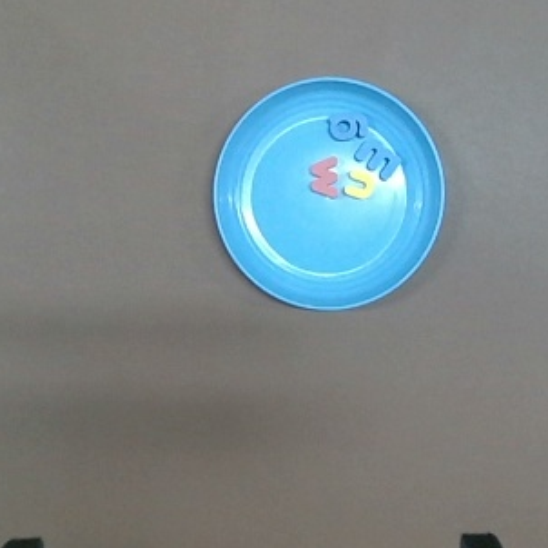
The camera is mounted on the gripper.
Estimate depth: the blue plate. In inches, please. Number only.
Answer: 24.3
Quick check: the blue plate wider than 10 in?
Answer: no
